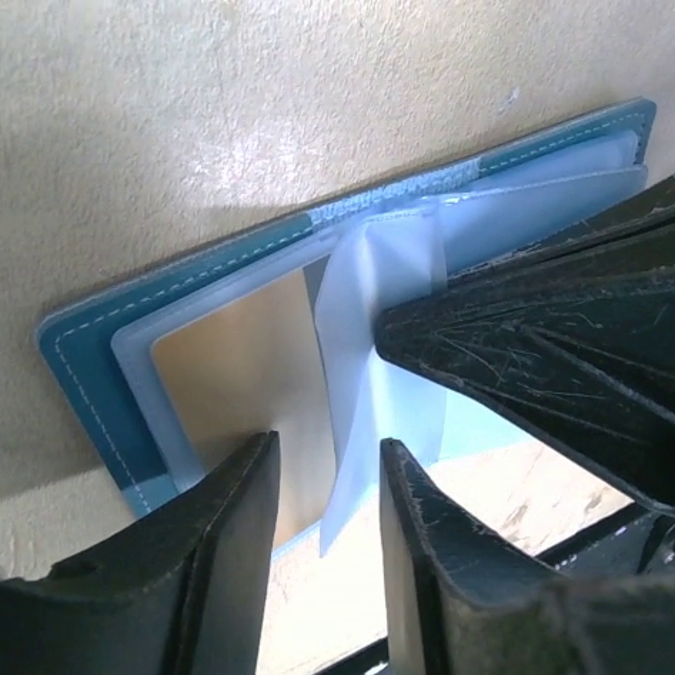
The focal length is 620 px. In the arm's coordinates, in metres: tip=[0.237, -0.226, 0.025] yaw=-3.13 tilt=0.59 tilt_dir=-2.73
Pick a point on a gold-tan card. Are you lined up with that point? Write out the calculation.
Gold-tan card: pixel (246, 357)
Spot straight below the gripper: (296, 410)
Offset right in the picture: about -0.013 m
Offset up in the picture: about 0.021 m
Picture right, in the arm's axes = (cos(yaw), sin(yaw)) = (cos(-3.13), sin(-3.13)) = (-1.000, -0.012)
Picture up, in the arm's axes = (-sin(yaw), cos(yaw)) = (0.012, -1.000)
Move = offset right * picture right + offset up * picture up = -0.013 * (-1.000, -0.012) + 0.021 * (0.012, -1.000) = (0.013, -0.021) m
New position = tip + move = (0.237, -0.226) + (0.013, -0.021) = (0.250, -0.247) m
Distance to move = sqrt(0.013^2 + (-0.021)^2) = 0.025 m
Lined up (within 0.02 m)? 0.025 >= 0.02, so no
